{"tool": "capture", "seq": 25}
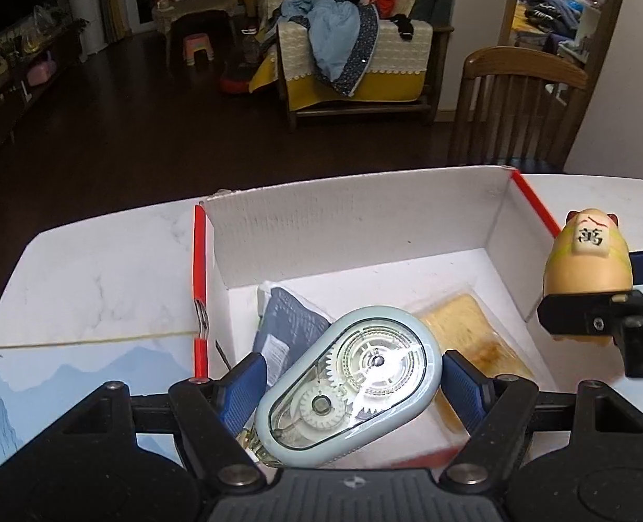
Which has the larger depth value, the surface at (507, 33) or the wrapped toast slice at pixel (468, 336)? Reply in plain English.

the surface at (507, 33)

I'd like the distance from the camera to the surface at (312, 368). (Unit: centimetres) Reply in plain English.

Looks like 14.4 centimetres.

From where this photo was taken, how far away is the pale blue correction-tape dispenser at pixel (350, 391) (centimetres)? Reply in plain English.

Around 13.7 centimetres.

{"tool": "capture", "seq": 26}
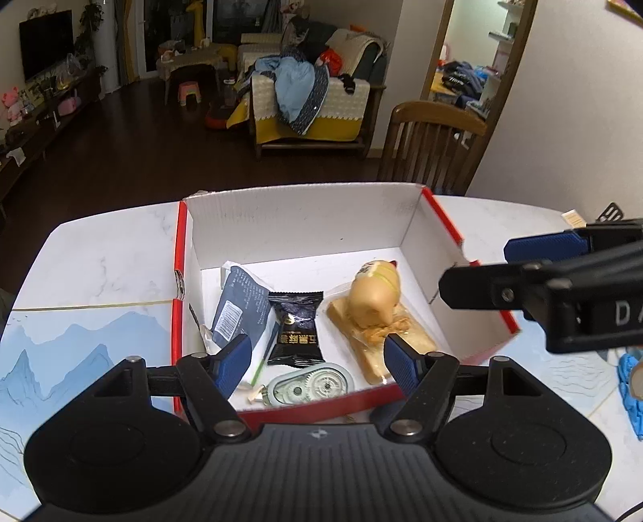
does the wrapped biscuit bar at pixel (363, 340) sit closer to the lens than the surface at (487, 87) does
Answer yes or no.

yes

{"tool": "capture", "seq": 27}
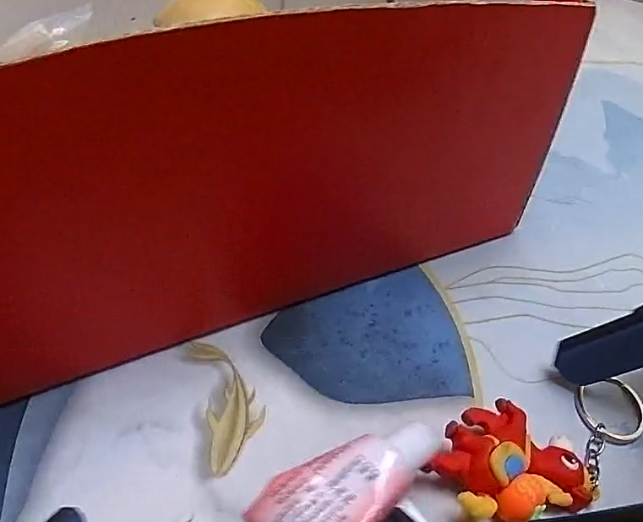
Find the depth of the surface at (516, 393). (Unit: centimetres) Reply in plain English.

Around 20.2 centimetres.

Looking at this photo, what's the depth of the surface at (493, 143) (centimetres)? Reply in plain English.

The surface at (493, 143) sits about 20.9 centimetres away.

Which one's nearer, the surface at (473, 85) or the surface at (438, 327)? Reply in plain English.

The surface at (473, 85) is closer.

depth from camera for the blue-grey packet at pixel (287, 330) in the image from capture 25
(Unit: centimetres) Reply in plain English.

I'd estimate 26.9 centimetres.

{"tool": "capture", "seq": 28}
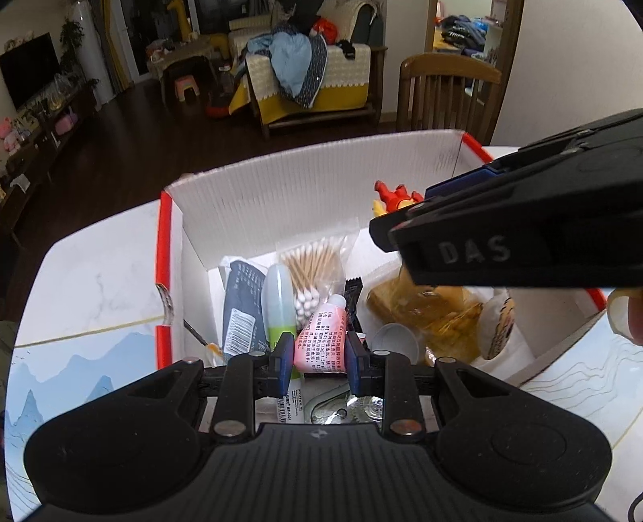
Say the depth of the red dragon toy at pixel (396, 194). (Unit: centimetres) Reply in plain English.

Roughly 15.9 centimetres from the viewpoint.

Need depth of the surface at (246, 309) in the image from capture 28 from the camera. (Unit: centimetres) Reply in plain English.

About 19.6 centimetres.

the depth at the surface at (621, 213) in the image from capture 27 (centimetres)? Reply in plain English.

The depth is 29.6 centimetres.

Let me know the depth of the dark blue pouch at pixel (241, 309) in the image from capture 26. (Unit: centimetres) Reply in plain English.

25.8 centimetres from the camera.

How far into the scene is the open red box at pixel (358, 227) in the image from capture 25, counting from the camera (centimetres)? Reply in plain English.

Depth: 34.0 centimetres.

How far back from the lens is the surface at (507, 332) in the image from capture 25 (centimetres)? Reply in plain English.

32.8 centimetres or so.

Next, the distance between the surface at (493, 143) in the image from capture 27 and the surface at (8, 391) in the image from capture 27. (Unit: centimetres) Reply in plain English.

Approximately 17.5 centimetres.

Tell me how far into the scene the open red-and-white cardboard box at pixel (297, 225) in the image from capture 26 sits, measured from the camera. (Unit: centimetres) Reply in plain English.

It's roughly 33.9 centimetres from the lens.

